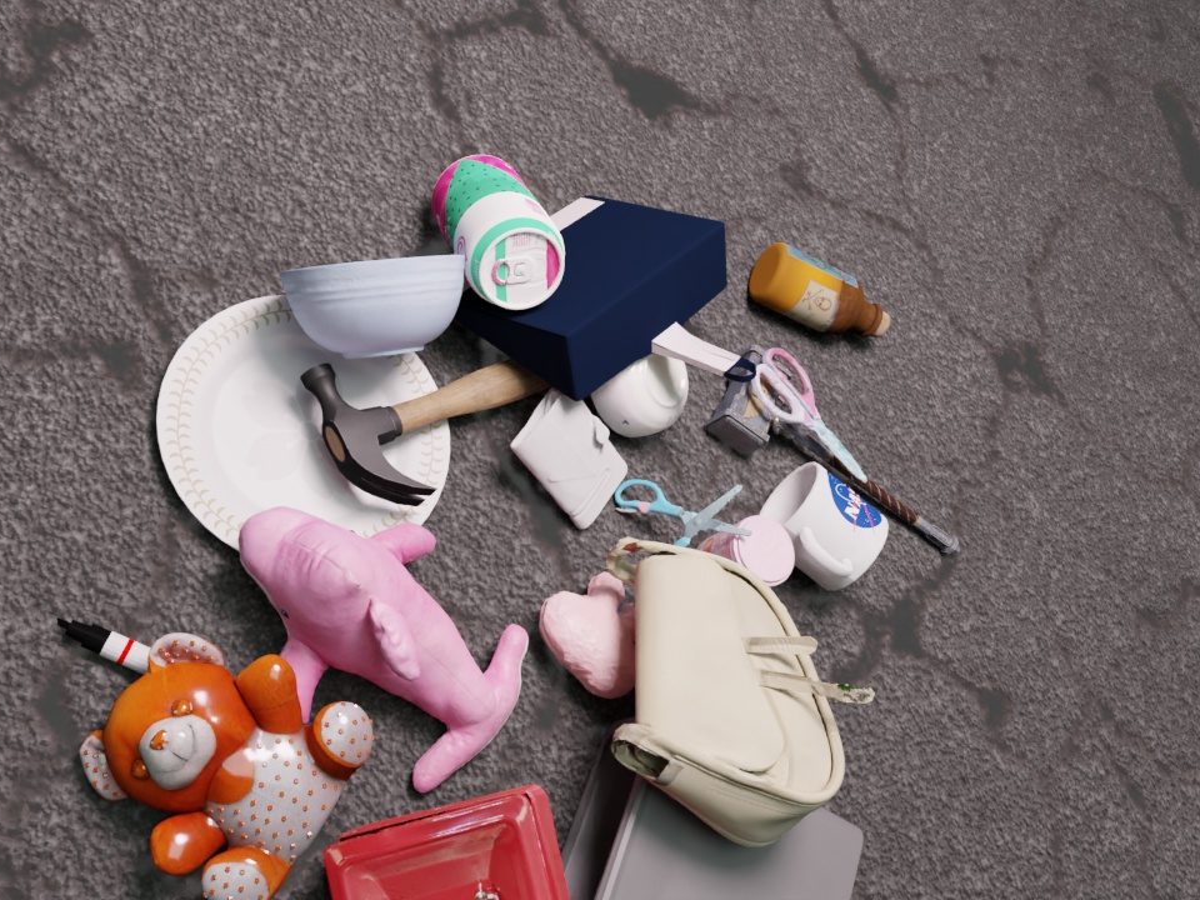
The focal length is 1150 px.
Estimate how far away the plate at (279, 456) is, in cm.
95.3
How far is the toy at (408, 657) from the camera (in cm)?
86.9
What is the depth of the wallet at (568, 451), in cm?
102.7
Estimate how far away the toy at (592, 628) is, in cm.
99.7
